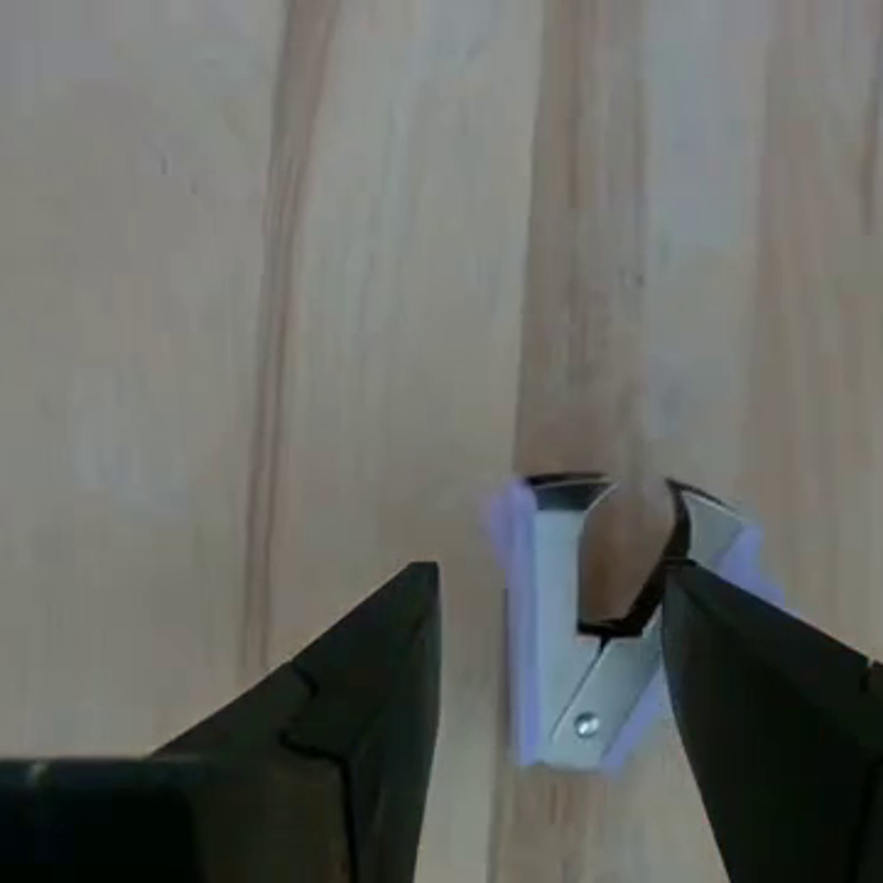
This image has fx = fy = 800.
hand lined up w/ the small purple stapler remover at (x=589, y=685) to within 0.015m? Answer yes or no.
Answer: no
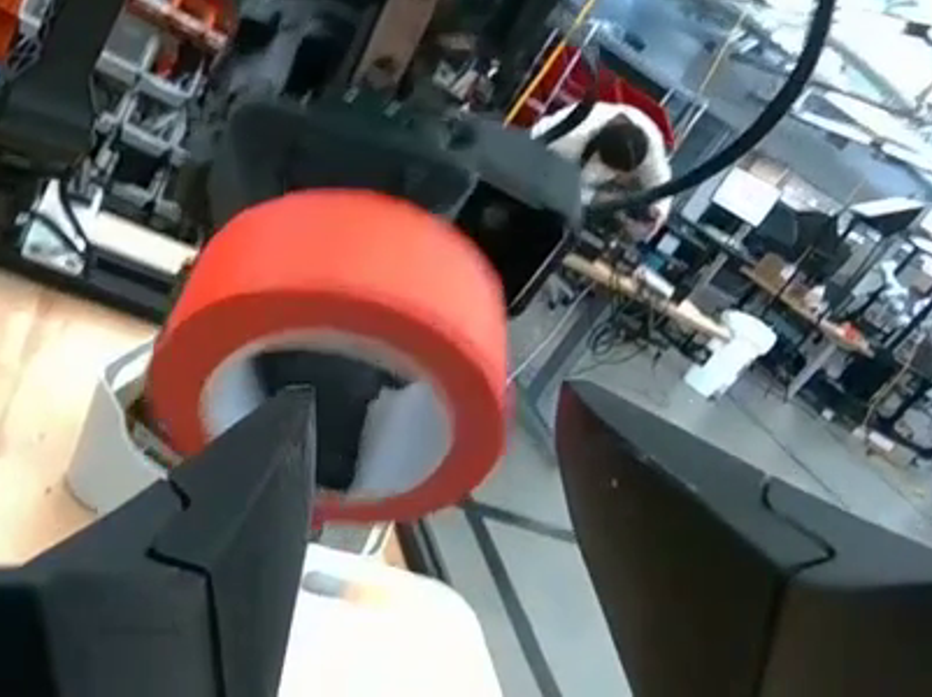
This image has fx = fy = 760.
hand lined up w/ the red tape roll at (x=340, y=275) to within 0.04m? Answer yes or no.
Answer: yes
